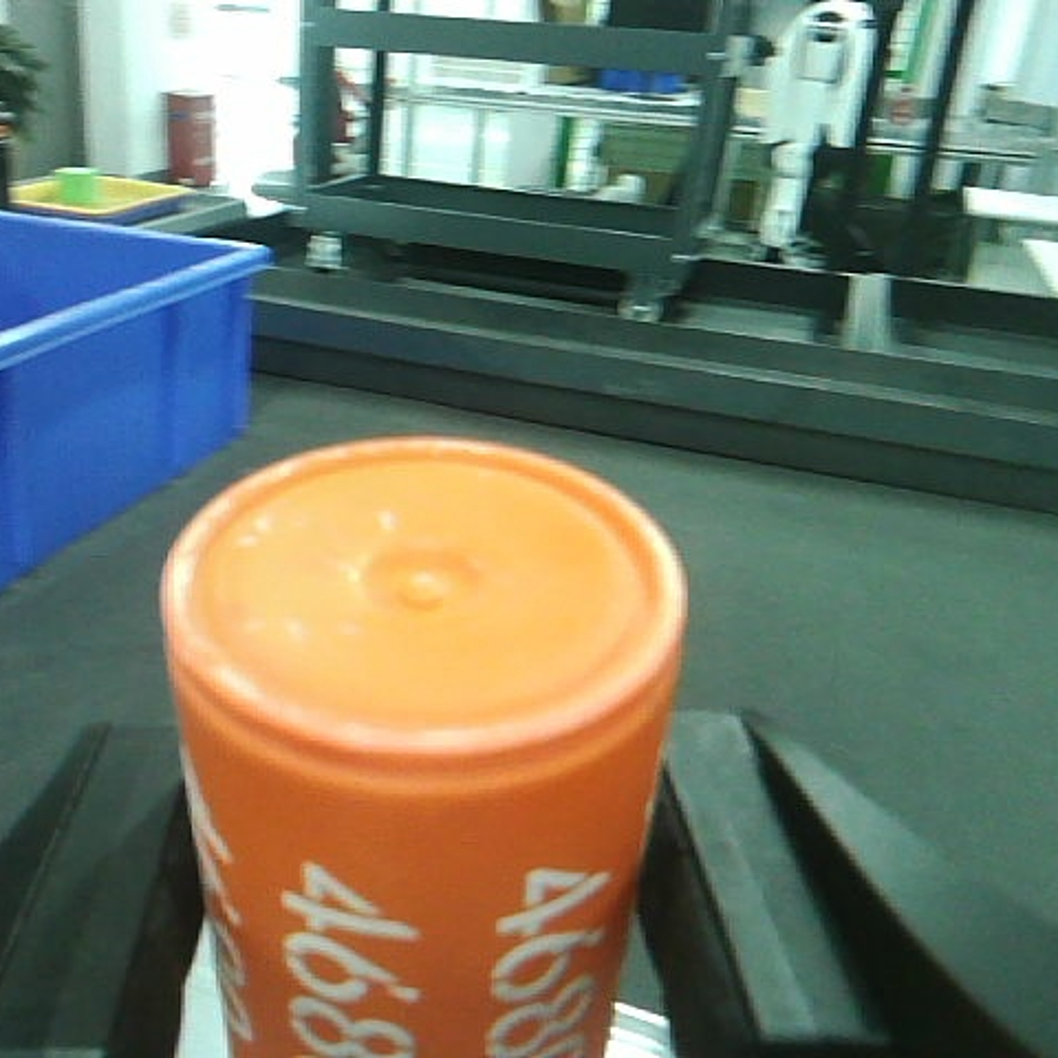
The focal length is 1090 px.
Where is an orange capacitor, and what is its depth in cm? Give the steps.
Position in the image: (424, 629)
Opposite edges: (184, 747), (660, 747)
Size in the image = 660 − 184 = 476 px
Physical size ≈ 4.0 cm
Distance from the camera = focal length × physical size / size in the image = 1090 × 4.0 / 476 = 9.2 cm
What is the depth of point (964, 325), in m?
1.709
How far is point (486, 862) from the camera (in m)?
0.086
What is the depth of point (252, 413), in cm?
105.6
